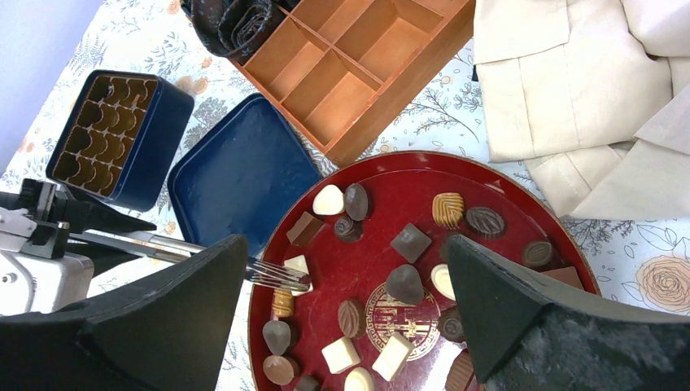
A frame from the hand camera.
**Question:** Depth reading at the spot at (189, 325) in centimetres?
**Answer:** Approx. 9.6 cm

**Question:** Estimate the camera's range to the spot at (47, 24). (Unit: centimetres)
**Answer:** Approx. 69.5 cm

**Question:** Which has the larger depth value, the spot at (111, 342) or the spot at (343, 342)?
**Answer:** The spot at (343, 342)

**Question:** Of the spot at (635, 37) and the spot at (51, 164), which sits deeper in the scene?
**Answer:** The spot at (51, 164)

